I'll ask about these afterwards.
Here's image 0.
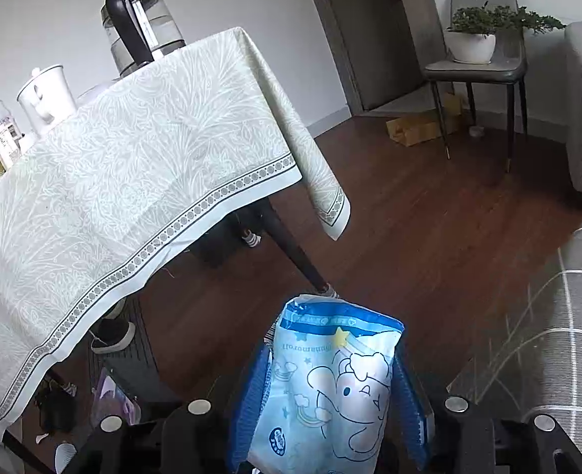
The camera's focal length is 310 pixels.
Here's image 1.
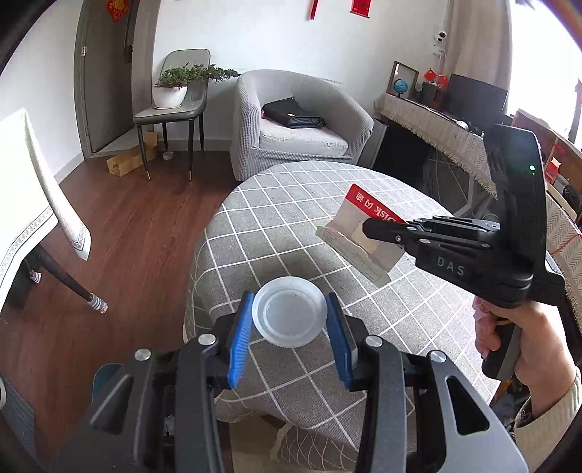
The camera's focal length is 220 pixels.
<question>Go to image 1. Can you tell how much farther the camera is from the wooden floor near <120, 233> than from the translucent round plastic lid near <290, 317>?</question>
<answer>approx. 28.9 inches</answer>
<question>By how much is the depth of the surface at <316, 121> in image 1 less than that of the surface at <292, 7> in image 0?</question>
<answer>19.2 inches</answer>
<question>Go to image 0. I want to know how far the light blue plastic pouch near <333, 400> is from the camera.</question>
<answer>approx. 3.9 inches</answer>
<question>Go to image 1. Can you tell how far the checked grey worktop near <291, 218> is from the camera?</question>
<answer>approx. 11.1 inches</answer>
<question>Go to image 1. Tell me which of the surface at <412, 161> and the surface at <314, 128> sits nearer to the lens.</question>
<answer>the surface at <314, 128></answer>
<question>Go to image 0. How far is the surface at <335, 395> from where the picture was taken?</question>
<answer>approx. 3.9 inches</answer>
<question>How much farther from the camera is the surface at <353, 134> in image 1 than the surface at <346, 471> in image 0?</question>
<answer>38.8 inches</answer>
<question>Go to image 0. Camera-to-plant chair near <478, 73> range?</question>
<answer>approx. 35.0 inches</answer>
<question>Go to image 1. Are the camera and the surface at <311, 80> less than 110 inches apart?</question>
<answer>yes</answer>
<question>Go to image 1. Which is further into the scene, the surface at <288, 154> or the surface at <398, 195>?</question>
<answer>the surface at <288, 154></answer>
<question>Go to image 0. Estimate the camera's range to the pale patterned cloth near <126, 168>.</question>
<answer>approx. 15.4 inches</answer>
